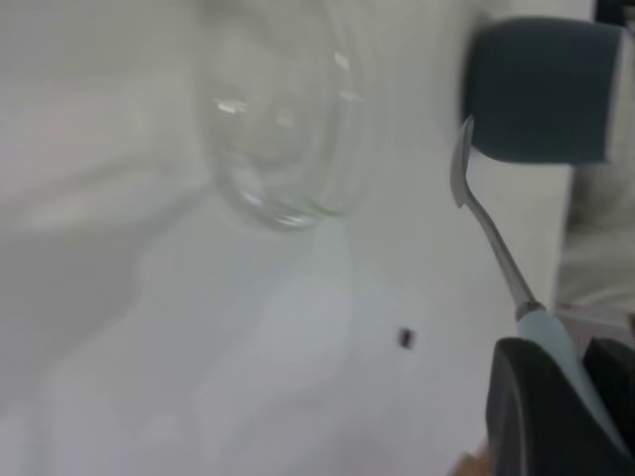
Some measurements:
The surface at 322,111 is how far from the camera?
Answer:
24.8cm.
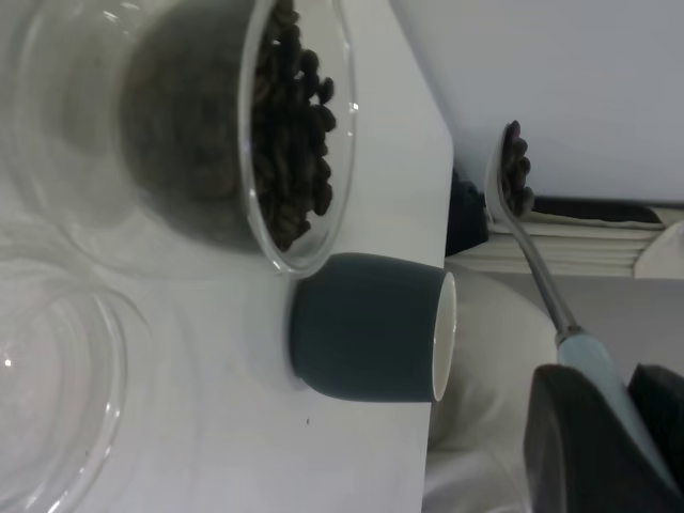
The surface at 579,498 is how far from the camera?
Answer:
8.5cm.
